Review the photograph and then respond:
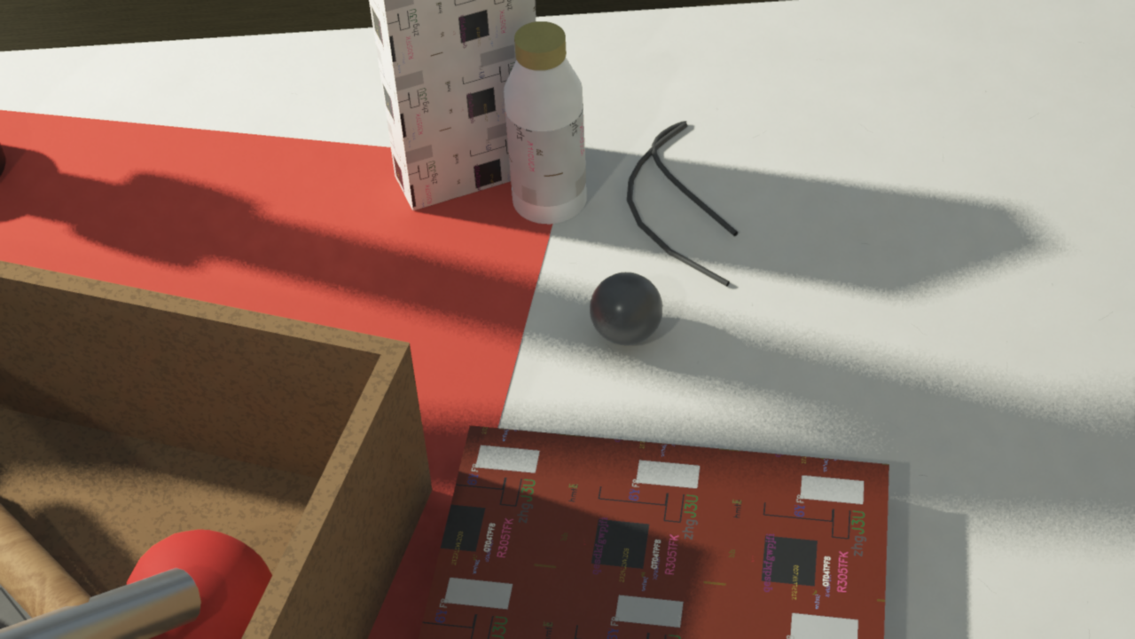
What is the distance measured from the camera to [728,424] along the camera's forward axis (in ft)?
3.207

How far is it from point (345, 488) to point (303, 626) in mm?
66

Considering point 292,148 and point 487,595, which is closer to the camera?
point 487,595

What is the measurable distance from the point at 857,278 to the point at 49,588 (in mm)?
512

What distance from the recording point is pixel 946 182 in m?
1.106

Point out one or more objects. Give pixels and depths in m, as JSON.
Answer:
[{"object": "ball", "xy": [626, 308], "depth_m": 0.990}]

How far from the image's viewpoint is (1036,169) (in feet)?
3.644

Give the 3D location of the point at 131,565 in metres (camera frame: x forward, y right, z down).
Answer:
(0.922, -0.231, 0.130)

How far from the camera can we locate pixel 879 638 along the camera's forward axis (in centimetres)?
84.9

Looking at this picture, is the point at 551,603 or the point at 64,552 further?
the point at 64,552

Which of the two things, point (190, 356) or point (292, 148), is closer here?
point (190, 356)

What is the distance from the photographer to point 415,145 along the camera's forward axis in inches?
42.02

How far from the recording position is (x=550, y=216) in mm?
1088

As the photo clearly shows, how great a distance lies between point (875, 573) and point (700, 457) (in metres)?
0.114

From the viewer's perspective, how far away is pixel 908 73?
1181mm

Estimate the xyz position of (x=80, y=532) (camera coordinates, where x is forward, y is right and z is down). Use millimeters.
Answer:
(939, -263, 115)

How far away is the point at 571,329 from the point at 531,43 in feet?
0.555

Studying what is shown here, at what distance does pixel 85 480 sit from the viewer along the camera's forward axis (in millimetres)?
963
